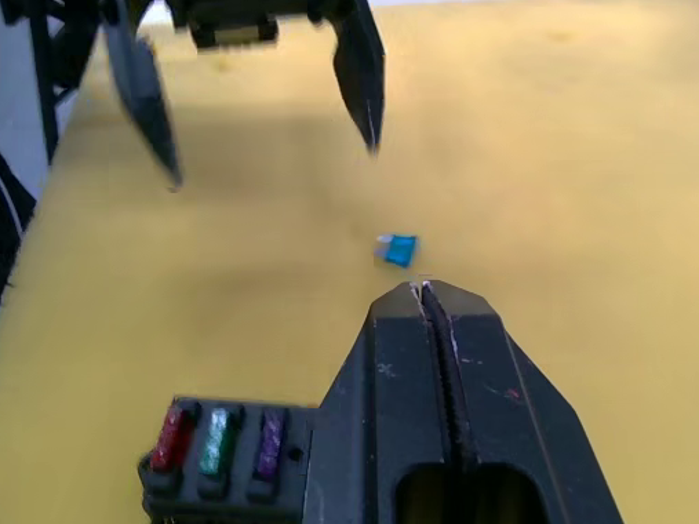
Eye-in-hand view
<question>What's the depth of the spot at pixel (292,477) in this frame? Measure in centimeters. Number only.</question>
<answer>16.4</answer>
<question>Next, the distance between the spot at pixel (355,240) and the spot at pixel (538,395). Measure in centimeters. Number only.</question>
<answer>19.4</answer>
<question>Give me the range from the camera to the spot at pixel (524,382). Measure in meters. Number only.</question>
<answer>0.066</answer>
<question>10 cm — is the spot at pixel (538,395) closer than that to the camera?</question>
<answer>Yes</answer>
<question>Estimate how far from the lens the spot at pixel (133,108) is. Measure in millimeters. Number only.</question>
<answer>187</answer>
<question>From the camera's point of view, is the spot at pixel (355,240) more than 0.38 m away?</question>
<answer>No</answer>
